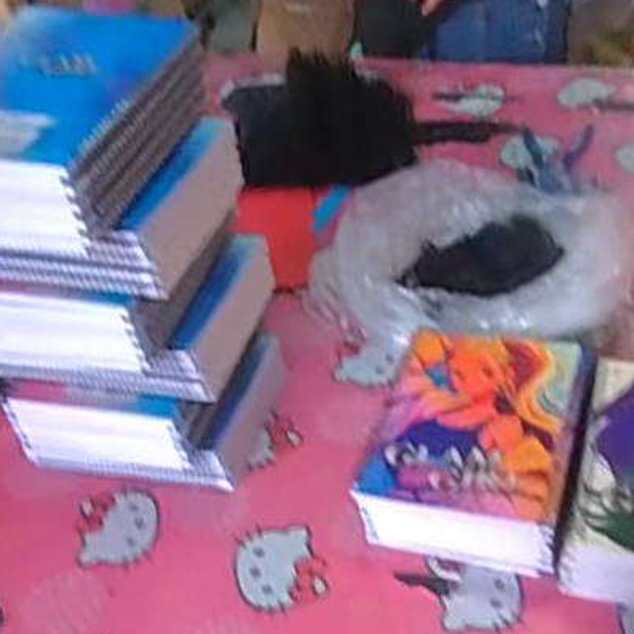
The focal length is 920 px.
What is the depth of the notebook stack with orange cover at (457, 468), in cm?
77.6
